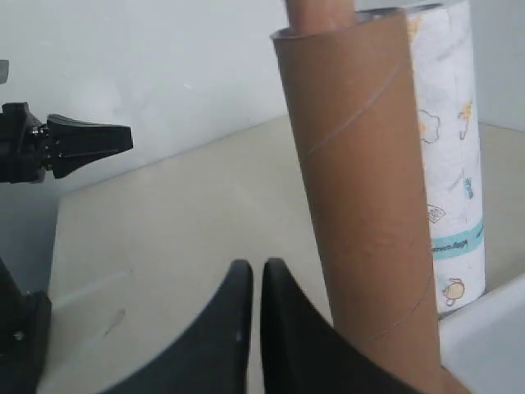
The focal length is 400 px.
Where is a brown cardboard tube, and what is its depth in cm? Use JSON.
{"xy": [349, 84], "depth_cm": 13.8}
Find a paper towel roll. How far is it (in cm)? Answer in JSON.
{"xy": [440, 30], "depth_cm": 26.8}
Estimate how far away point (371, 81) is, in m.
0.138
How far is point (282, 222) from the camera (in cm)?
55.7
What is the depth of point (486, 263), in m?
0.401
